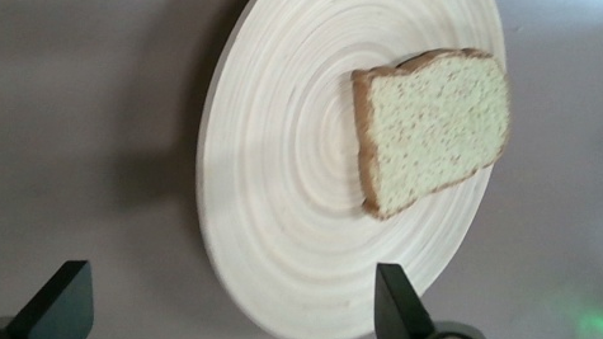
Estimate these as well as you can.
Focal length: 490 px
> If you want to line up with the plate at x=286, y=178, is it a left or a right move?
right
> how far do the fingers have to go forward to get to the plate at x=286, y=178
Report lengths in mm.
165
